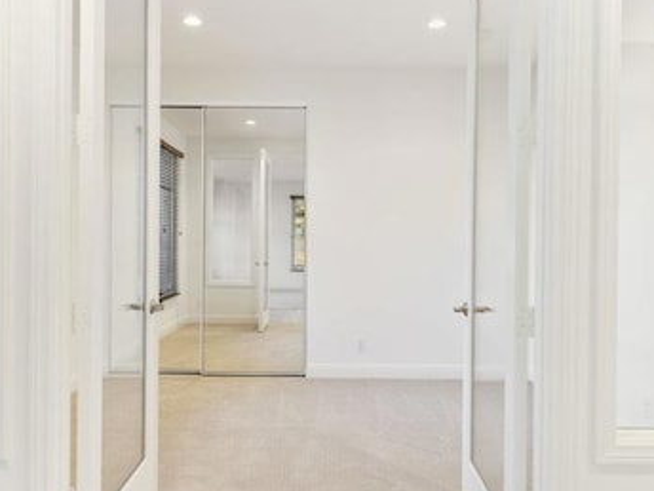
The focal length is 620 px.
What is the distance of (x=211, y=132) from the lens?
18.5 ft

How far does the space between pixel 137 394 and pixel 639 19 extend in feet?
8.04

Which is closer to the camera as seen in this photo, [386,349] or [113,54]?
[113,54]

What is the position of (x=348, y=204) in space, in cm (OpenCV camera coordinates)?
(19, -36, 541)

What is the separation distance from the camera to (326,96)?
537cm

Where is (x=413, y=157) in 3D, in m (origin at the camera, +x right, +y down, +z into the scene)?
(0.74, -0.77, 5.40)

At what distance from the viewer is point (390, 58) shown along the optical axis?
198 inches

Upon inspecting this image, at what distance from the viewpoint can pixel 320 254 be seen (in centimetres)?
541

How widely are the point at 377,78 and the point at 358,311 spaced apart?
2.01 meters

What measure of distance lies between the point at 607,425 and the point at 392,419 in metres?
2.43

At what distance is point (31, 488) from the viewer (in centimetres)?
181

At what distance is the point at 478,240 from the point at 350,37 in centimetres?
243

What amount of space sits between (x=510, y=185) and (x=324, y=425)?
2416mm

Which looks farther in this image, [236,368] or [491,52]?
[236,368]

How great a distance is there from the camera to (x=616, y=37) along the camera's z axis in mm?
1832

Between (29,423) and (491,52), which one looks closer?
(29,423)

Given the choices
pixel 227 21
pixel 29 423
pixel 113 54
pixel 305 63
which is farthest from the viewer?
pixel 305 63

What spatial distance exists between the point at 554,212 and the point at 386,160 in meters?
3.63

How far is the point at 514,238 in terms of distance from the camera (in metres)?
2.09

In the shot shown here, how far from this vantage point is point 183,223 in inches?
245

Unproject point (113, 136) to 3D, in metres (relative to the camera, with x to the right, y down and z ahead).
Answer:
(-0.84, -0.43, 2.42)

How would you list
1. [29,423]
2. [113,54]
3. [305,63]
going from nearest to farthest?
[29,423], [113,54], [305,63]

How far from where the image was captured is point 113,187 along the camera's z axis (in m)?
2.45
